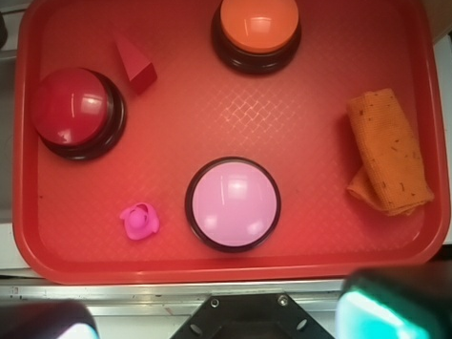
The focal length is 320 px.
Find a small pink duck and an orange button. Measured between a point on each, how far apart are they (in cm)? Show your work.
Small pink duck: pixel (141, 221), depth ≈ 29.3 cm
Orange button: pixel (260, 19), depth ≈ 28.2 cm
Offset across the image ≈ 21.5 cm
Depth offset = 29.3 - 28.2 = 1.1 cm
Distance = sqrt(offset across the image^2 + depth offset^2) = sqrt(21.5^2 + 1.1^2) = 21.5 cm
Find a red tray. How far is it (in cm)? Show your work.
Location: (217, 264)
Edges: (14, 128), (441, 128)
Span in the image = 441 - 14 = 427 px
Actual span ≈ 41.5 cm
Depth = focal length * actual span / span in the image = 320 * 41.5 / 427 = 31.1 cm
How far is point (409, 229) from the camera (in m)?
0.301
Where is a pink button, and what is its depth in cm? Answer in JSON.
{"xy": [233, 203], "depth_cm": 27.1}
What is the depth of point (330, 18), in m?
0.318
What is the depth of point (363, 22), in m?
0.318
